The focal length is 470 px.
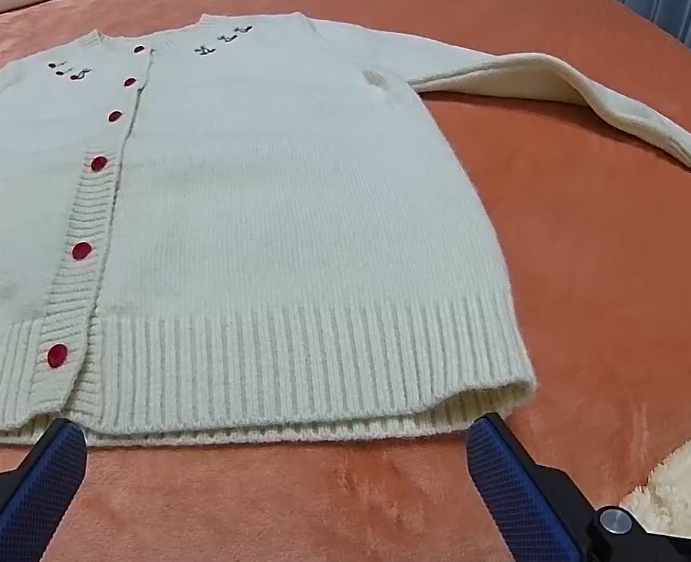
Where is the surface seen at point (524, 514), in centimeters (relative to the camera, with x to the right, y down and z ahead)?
(3.7, 4.5, 8.2)

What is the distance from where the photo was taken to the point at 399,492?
7.39 inches

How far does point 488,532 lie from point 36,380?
22.1 centimetres

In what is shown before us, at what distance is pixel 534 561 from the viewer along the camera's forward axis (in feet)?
0.244

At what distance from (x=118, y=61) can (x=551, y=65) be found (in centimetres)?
44.5

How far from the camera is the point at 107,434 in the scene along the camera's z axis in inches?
7.28

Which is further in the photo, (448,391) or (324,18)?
(324,18)

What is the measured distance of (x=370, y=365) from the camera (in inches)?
8.43

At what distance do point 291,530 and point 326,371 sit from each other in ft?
0.238

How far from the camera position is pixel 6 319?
8.39 inches

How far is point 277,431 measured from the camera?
0.650 ft

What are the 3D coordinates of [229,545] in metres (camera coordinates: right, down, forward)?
(-0.044, 0.107, 0.167)

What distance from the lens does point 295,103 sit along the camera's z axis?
370mm

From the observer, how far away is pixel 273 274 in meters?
0.248

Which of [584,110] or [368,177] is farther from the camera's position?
[584,110]

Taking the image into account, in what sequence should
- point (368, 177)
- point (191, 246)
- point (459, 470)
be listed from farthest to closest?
point (368, 177) → point (191, 246) → point (459, 470)

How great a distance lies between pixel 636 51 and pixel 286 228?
0.778 metres

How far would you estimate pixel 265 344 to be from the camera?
220 millimetres

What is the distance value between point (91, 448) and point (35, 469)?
12.5cm

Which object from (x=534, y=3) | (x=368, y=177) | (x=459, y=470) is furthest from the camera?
(x=534, y=3)

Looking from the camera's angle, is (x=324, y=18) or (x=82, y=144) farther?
(x=324, y=18)

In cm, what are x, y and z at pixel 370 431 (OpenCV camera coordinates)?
(1.2, 6.4, 19.9)

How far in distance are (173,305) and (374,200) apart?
0.444ft
